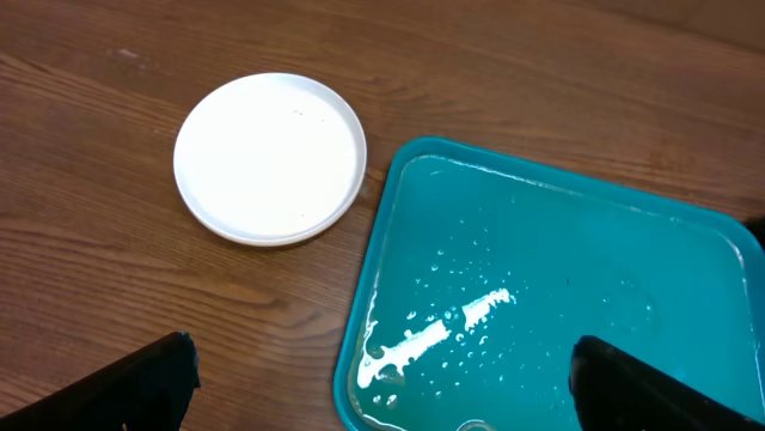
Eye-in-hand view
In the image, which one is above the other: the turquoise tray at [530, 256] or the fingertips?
the turquoise tray at [530, 256]
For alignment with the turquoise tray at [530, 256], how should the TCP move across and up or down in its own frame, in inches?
right 5.9 inches, down 5.5 inches
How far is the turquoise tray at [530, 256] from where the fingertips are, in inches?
13.2 inches
